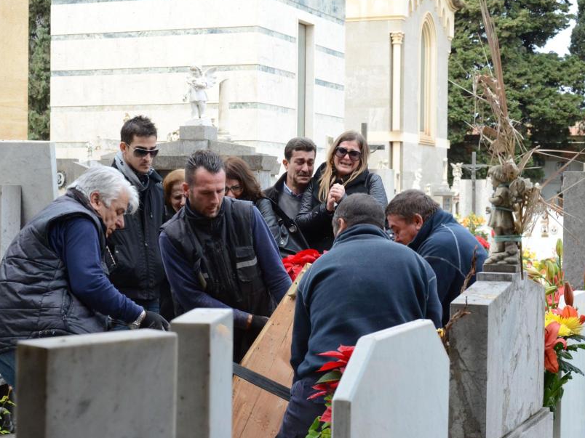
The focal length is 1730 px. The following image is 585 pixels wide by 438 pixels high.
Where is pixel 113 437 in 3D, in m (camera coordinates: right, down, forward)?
(-0.35, 0.42, 3.35)

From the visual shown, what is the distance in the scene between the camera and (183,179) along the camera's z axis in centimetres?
1103

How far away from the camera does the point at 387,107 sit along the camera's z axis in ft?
178

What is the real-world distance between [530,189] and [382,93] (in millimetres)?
45437

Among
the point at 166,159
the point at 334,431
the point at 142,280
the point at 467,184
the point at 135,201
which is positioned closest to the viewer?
the point at 334,431

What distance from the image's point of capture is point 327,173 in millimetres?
11369

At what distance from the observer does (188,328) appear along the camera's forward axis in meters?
3.87

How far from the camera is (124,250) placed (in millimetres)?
10066

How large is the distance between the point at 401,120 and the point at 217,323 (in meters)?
50.6

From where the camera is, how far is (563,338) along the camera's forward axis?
10662mm

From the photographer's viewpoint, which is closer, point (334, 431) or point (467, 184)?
point (334, 431)

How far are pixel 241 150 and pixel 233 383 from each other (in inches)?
577

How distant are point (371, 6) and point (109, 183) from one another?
4608 cm

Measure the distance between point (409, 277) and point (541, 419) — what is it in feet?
8.71

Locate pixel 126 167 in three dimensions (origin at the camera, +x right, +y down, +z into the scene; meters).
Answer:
(-1.01, -0.31, 10.57)

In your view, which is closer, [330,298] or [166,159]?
[330,298]

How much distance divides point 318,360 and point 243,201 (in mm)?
2245

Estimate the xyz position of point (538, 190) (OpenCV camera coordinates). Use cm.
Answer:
(128, -15, 901)

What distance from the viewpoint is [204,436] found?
394 cm

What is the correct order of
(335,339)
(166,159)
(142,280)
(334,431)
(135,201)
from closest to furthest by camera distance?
(334,431)
(335,339)
(135,201)
(142,280)
(166,159)

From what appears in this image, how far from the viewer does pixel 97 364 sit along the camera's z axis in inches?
128

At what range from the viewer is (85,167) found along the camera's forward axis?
22.3 m
